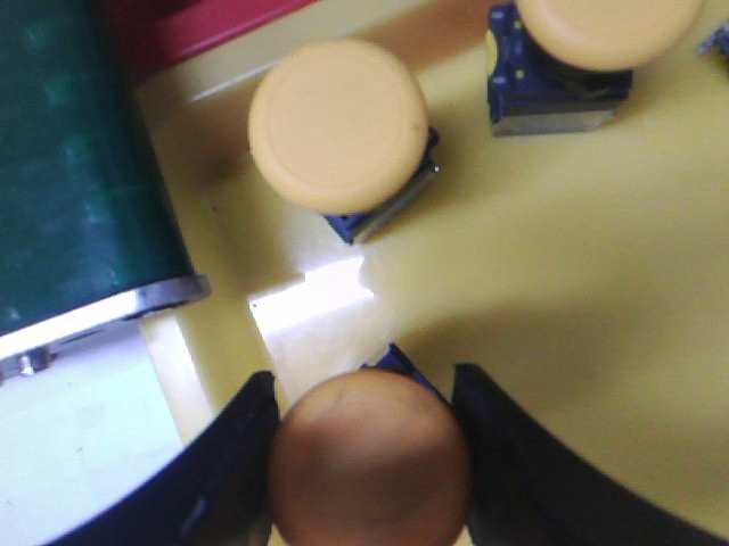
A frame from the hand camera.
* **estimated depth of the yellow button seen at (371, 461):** 0.094 metres
